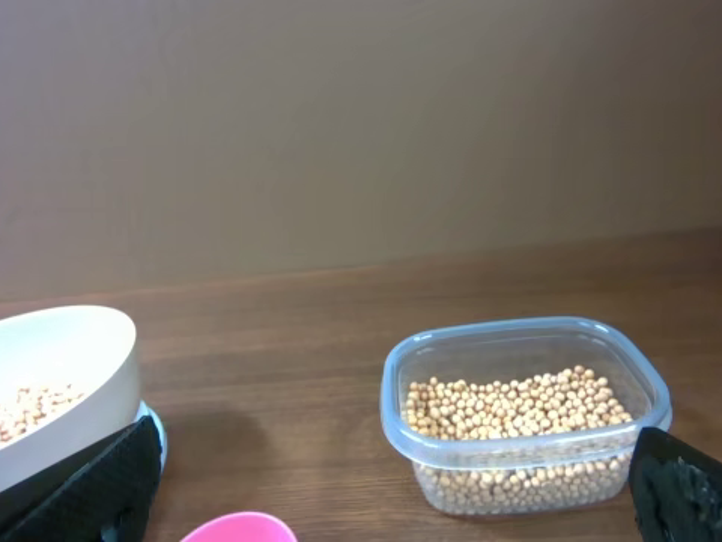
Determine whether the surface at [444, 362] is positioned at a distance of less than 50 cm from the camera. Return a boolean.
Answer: True
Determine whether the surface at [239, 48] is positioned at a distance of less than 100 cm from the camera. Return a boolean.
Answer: True
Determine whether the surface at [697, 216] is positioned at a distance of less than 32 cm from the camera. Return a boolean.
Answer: False
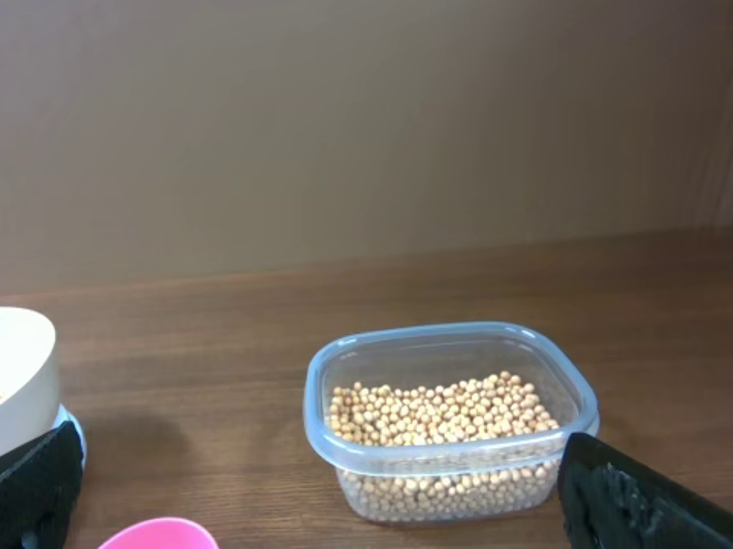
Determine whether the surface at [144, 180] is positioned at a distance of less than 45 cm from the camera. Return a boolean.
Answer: False
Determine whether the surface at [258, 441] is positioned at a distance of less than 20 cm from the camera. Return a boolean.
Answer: False
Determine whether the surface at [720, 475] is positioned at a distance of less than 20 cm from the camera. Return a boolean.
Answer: False
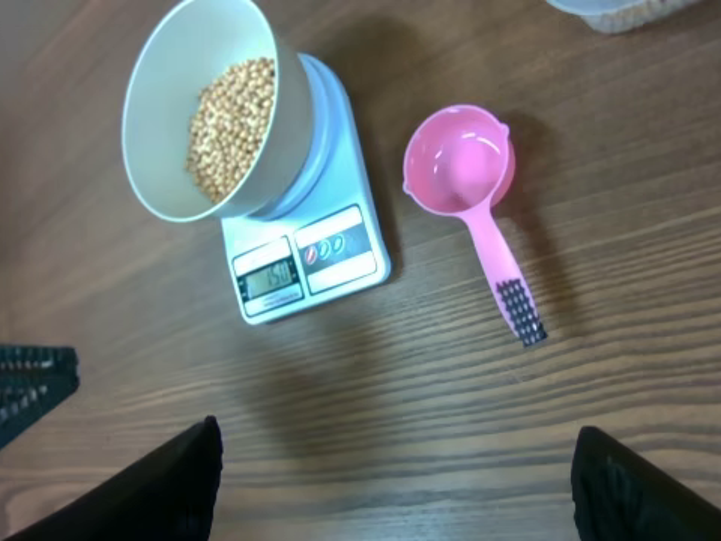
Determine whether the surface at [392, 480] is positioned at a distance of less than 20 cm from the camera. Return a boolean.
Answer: False
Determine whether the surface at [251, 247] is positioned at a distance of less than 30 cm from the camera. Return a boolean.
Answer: False
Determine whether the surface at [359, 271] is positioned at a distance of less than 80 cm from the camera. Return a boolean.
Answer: True
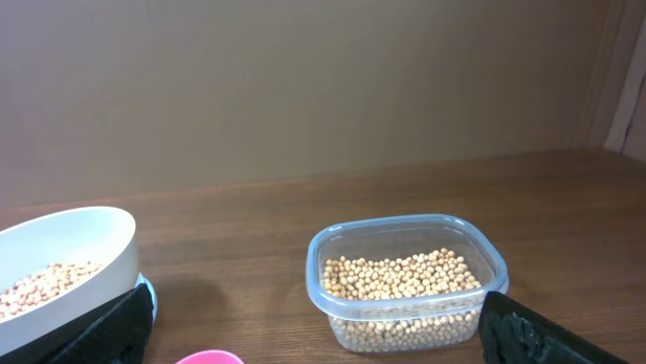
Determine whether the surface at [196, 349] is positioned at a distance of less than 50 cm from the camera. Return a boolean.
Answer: True
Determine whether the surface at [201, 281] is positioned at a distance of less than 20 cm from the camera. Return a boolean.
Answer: False
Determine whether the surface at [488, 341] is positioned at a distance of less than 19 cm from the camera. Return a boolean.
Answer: True
